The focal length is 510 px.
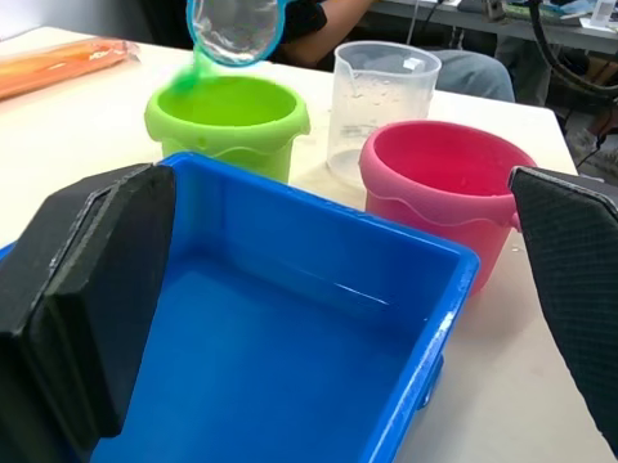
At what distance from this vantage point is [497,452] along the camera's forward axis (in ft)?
0.810

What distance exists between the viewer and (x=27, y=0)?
774 millimetres

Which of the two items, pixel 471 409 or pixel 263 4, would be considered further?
pixel 263 4

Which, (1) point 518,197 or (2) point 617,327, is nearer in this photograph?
(2) point 617,327

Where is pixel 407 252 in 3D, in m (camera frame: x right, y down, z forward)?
(0.054, 0.012, 0.278)

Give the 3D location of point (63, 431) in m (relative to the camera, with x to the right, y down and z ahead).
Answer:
(-0.031, 0.025, 0.065)

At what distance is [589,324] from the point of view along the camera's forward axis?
7.3 cm

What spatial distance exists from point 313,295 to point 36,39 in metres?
0.700

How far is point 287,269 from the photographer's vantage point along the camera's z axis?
0.323 meters

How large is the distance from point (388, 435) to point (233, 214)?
187 mm

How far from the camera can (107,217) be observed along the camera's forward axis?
0.068 m

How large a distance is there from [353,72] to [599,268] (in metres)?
0.375

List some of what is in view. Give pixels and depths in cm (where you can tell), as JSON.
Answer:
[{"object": "clear cup", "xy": [384, 93]}, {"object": "small green fish", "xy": [191, 73], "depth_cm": 39.5}]

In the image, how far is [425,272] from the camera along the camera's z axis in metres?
0.277

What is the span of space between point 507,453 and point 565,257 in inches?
8.05

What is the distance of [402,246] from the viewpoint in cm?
27.7

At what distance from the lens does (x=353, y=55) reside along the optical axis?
464mm

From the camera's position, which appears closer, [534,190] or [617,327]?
[617,327]
